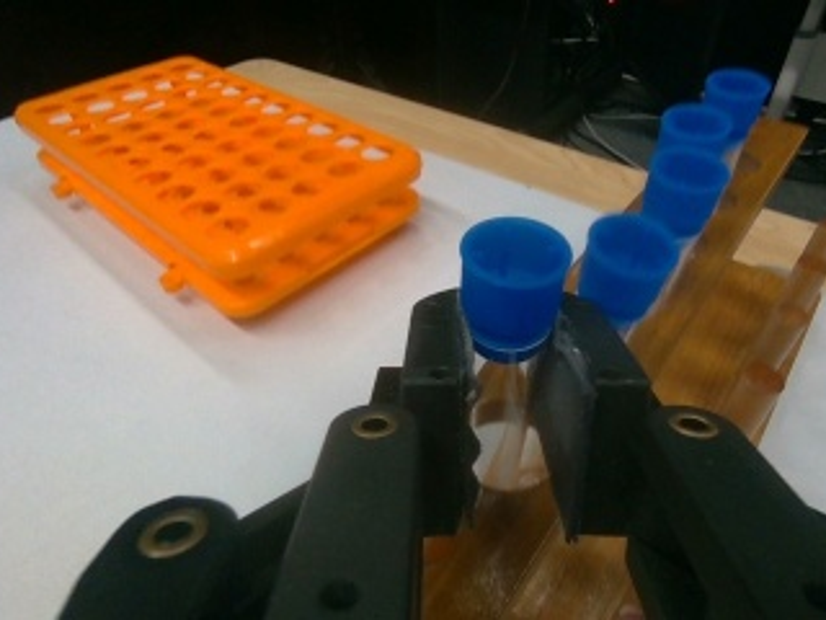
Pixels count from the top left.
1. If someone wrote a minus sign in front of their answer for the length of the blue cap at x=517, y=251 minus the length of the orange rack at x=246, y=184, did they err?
No.
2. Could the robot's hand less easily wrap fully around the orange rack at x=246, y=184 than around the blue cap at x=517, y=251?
Yes.
